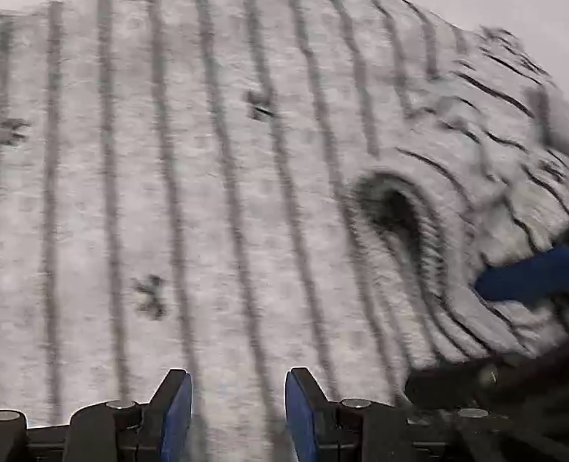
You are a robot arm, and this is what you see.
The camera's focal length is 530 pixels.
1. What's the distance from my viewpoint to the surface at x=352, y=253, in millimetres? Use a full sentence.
From the viewpoint of this photo, the surface at x=352, y=253 is 234 millimetres away.
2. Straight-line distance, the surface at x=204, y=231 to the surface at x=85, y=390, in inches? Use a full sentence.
The real-world distance between the surface at x=204, y=231 and the surface at x=85, y=390 is approximately 3 inches.
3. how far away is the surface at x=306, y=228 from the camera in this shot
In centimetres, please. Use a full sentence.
The distance between the lens and the surface at x=306, y=228 is 23 centimetres.
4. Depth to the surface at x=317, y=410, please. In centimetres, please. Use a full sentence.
Measured from the camera, the surface at x=317, y=410 is 11 centimetres away.
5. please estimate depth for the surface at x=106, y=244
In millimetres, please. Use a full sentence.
The estimated depth of the surface at x=106, y=244 from the camera is 207 millimetres.
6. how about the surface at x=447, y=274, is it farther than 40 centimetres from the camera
No
